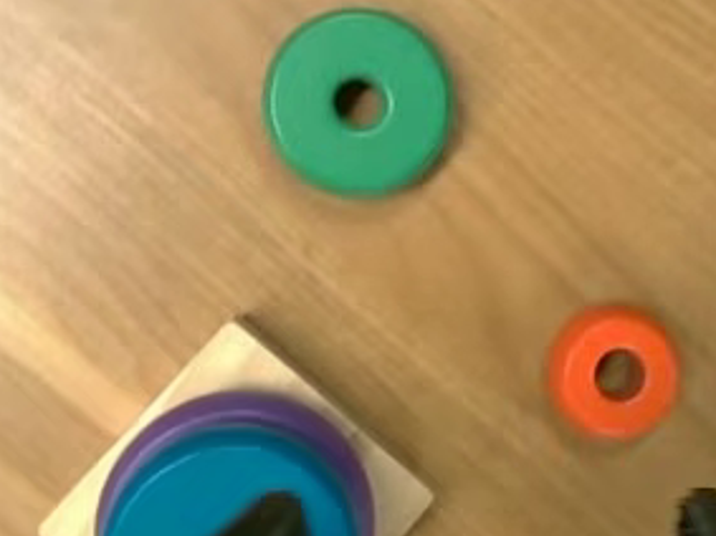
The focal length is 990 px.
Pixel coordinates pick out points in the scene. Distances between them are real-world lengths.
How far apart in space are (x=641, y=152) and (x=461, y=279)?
0.244 feet

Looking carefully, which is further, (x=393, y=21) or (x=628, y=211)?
(x=628, y=211)

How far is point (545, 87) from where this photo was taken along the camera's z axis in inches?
12.52

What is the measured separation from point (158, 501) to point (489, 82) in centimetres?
16.1

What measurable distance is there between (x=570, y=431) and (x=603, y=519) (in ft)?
0.108

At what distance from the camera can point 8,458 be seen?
0.320 metres

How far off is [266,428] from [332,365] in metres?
0.052

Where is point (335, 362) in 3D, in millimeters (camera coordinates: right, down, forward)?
(-6, 30, 323)

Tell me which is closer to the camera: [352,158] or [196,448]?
[196,448]

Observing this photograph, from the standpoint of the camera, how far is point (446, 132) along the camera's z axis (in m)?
0.304

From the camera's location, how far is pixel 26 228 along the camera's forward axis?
1.033 feet

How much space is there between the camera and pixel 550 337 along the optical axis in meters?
0.325

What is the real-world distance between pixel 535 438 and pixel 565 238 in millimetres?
67

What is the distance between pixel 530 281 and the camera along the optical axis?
1.062 feet

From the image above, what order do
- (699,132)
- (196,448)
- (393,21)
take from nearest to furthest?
(196,448), (393,21), (699,132)

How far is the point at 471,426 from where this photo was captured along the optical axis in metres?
0.327

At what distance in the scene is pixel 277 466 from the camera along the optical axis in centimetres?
26.5

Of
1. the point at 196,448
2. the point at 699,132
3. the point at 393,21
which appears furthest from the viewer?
the point at 699,132

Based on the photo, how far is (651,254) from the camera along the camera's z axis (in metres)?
0.324

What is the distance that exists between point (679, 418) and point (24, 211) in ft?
0.730

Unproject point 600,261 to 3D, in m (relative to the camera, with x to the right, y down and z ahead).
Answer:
(0.082, -0.002, 0.324)

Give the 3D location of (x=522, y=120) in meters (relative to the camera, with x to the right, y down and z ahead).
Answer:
(0.055, -0.049, 0.319)
